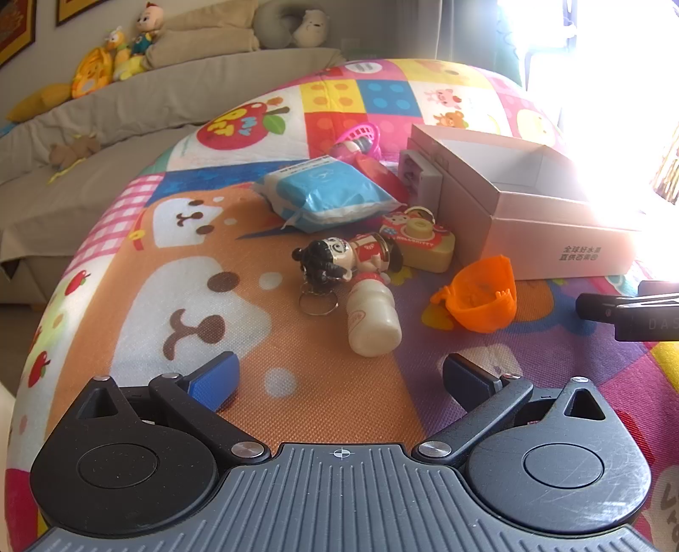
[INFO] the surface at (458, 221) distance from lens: 22 cm.
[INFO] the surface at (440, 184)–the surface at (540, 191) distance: 23 cm.
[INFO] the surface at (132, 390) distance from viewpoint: 8 cm.
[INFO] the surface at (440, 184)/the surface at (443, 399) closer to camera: The surface at (443, 399).
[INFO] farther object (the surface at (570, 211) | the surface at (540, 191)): The surface at (540, 191).
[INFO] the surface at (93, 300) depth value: 18 cm.
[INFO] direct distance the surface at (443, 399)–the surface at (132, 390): 13 cm.
